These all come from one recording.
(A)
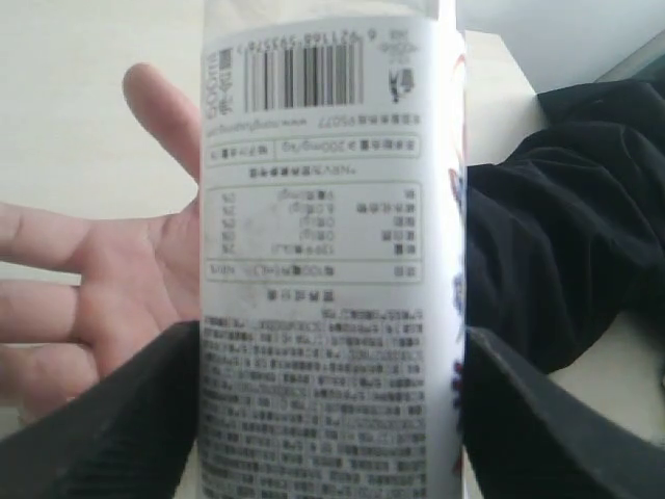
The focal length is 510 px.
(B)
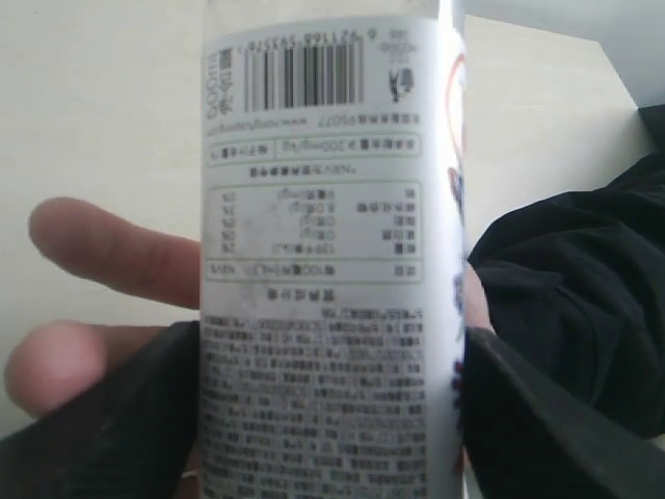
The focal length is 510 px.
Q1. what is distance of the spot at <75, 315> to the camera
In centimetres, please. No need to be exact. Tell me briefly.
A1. Roughly 21 cm.

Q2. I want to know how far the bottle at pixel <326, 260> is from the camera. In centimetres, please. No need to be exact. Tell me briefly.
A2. The camera is 9 cm from the bottle at pixel <326, 260>.

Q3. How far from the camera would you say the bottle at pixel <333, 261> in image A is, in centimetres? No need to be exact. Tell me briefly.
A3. Estimated at 9 cm.

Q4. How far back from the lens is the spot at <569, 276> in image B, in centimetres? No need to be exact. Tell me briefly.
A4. Around 25 cm.

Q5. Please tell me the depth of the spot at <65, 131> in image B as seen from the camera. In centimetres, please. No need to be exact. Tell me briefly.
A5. Its depth is about 24 cm.

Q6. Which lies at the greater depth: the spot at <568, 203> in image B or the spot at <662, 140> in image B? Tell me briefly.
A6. It's the spot at <662, 140> in image B.

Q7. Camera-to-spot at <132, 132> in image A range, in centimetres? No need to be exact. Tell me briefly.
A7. 32 cm, roughly.

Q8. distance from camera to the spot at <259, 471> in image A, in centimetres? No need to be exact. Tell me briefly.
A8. It's roughly 6 cm from the lens.

